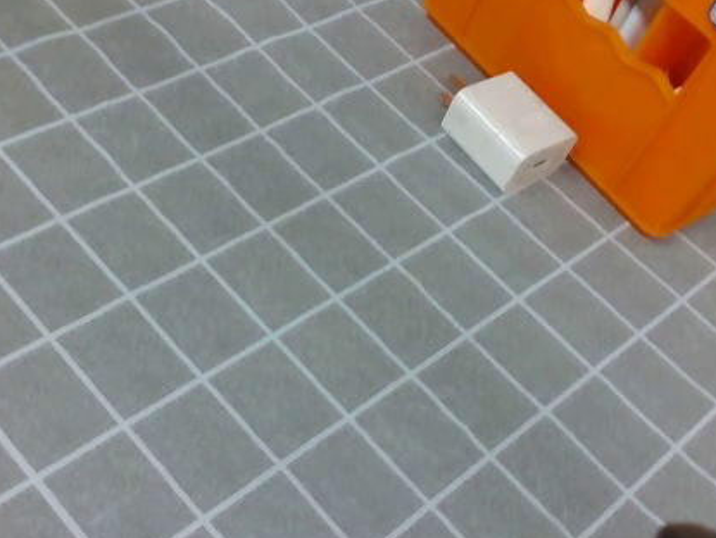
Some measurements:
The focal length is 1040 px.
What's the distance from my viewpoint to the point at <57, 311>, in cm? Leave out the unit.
40.8

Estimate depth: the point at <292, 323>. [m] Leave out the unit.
0.441

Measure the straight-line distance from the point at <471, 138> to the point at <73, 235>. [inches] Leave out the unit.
8.3

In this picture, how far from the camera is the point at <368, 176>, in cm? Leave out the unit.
51.0

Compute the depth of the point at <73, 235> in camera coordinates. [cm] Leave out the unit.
43.3

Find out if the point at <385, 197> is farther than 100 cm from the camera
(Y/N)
N

